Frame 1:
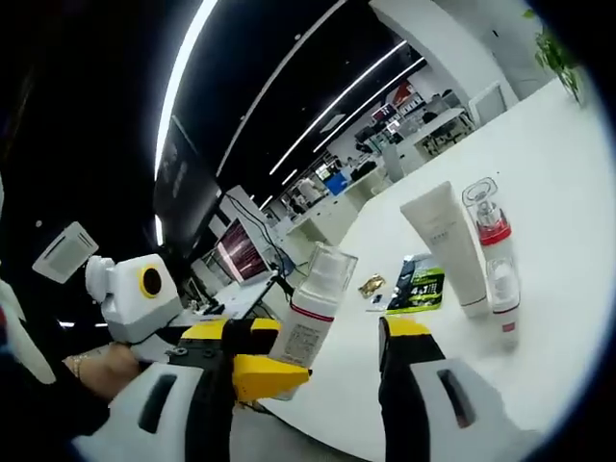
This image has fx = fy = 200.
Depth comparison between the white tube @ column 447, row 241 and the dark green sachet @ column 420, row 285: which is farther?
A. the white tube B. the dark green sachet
B. the dark green sachet
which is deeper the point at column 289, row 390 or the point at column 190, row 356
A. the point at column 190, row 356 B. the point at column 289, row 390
B. the point at column 289, row 390
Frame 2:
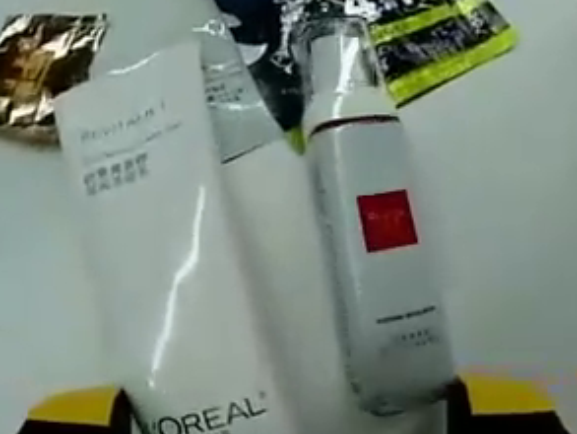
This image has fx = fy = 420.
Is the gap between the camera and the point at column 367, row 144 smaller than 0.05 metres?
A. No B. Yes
A. No
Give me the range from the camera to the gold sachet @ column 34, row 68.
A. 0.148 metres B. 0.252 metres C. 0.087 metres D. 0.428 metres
A. 0.148 metres
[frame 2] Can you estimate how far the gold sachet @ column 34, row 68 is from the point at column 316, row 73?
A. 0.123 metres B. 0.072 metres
A. 0.123 metres
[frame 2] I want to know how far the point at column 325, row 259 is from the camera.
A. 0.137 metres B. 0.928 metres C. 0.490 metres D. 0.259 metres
A. 0.137 metres
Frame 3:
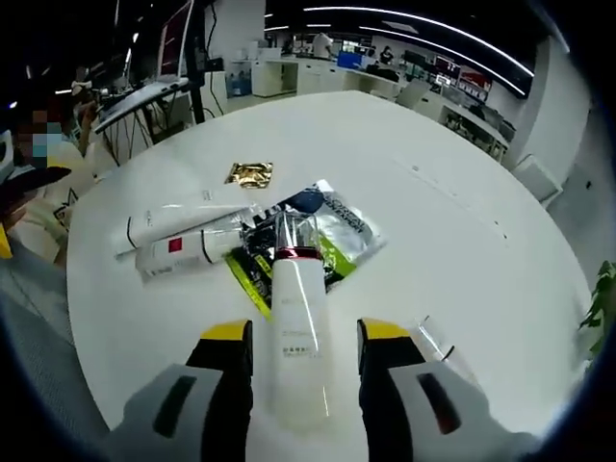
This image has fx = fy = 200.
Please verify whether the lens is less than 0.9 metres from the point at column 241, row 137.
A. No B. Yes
B. Yes
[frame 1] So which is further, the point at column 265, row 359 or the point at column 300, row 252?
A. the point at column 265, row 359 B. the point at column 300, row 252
B. the point at column 300, row 252
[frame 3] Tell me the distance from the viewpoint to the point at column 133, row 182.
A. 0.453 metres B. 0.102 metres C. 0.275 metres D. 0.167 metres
C. 0.275 metres
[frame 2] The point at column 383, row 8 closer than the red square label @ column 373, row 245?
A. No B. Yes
A. No
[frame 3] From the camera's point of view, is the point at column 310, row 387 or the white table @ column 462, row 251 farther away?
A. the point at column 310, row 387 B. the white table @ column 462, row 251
B. the white table @ column 462, row 251
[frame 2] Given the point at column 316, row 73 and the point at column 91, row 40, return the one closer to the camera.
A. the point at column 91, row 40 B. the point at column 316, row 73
B. the point at column 316, row 73
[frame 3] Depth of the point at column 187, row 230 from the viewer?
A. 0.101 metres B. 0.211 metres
B. 0.211 metres
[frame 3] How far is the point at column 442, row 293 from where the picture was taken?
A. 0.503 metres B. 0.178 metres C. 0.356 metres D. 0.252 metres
B. 0.178 metres
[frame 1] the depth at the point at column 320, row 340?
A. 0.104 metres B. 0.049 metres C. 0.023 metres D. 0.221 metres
A. 0.104 metres
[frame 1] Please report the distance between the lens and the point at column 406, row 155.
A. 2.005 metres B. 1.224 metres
A. 2.005 metres
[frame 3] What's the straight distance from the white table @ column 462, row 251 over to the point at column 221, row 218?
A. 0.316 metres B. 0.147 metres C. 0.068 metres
A. 0.316 metres
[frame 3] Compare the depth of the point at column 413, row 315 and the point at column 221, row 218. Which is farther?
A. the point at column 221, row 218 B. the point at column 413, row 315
A. the point at column 221, row 218
